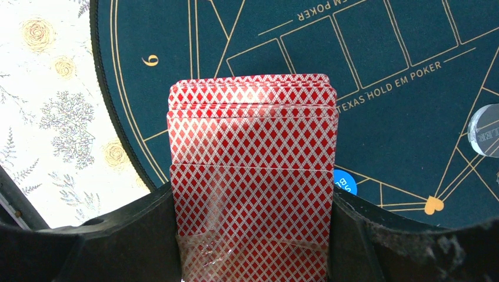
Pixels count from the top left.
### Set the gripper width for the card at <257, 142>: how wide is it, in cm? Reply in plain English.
Measured across, the card at <257, 142> comes to 1.9 cm.

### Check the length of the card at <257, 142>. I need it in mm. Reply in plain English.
The longest visible dimension of the card at <257, 142> is 63 mm.

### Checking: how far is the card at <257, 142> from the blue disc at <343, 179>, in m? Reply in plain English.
The vector from the card at <257, 142> to the blue disc at <343, 179> has a length of 0.222 m.

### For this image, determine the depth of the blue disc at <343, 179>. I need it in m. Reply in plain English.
The blue disc at <343, 179> has a depth from the camera of 0.288 m.

